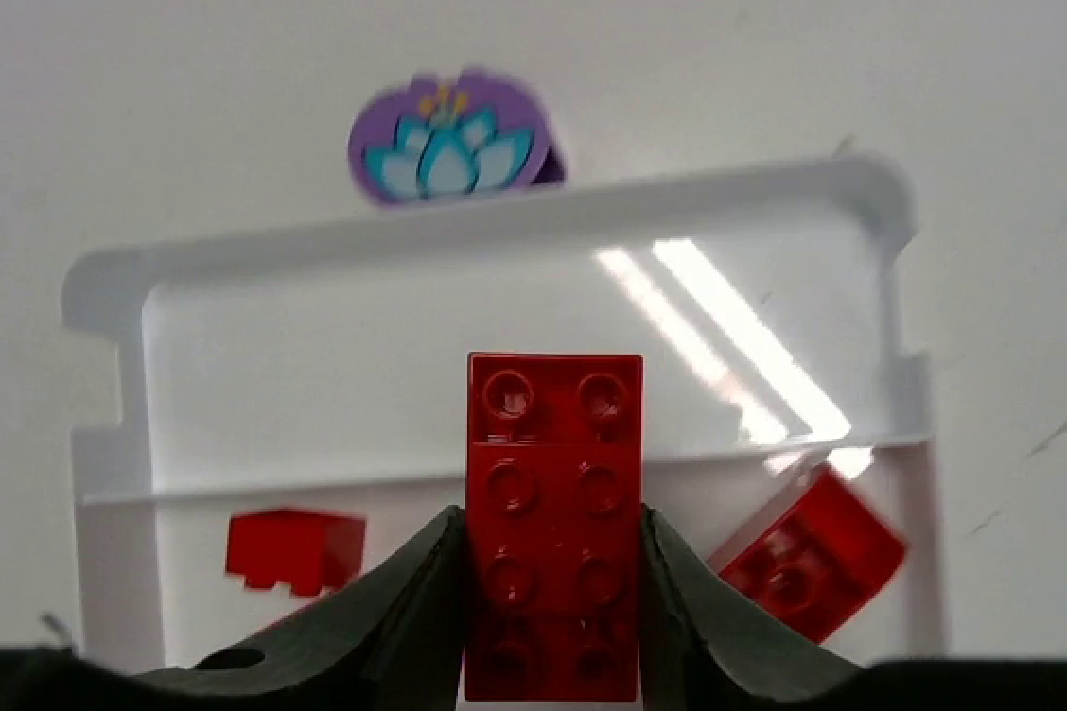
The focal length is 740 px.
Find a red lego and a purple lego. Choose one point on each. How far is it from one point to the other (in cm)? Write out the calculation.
Red lego: pixel (311, 551), depth ≈ 22.7 cm
Purple lego: pixel (432, 138), depth ≈ 22.4 cm
Offset in the image plane ≈ 13.1 cm
Depth offset = 22.7 − 22.4 = 0.3 cm
Distance = √(offset in the image plane² + depth offset²) = √(13.1² + 0.3²) = 13.1 cm
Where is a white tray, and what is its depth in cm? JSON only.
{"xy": [294, 358], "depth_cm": 26.1}
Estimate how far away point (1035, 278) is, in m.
0.230
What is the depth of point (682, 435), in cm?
24.2
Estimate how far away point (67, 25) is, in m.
0.275
